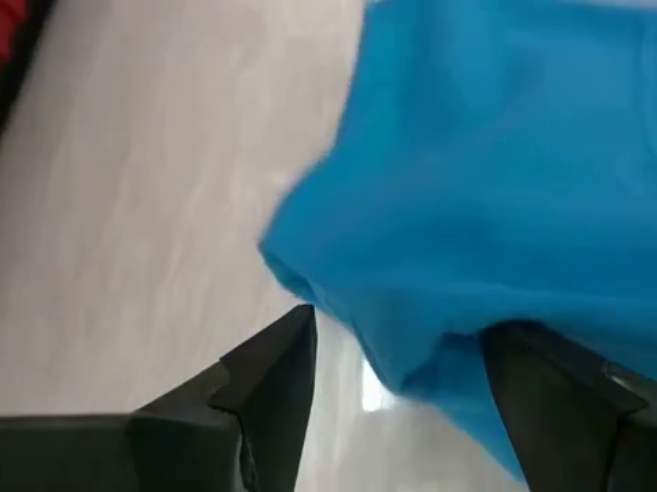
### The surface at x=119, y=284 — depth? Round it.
roughly 0.25 m

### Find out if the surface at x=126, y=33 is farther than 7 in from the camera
yes

